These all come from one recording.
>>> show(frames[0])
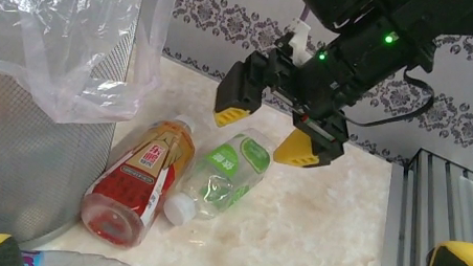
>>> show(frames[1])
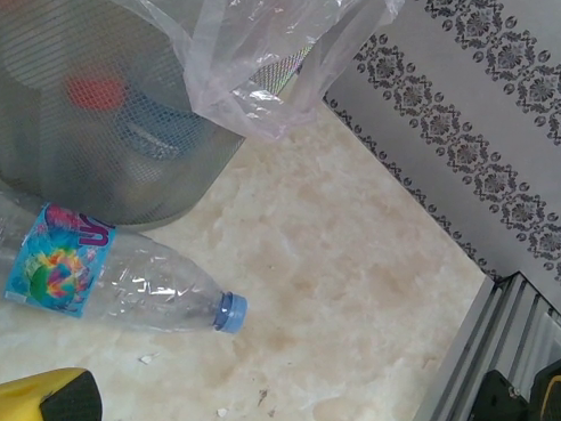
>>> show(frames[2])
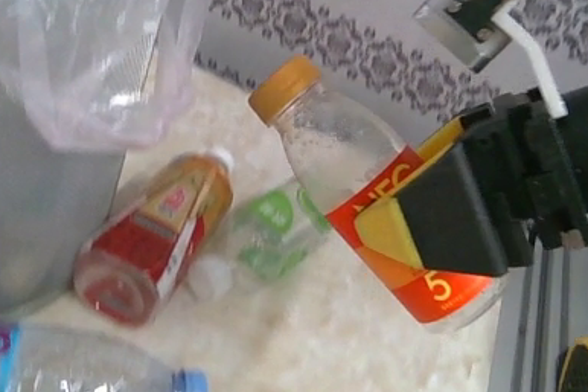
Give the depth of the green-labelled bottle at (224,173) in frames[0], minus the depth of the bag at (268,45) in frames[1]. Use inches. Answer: 8.9
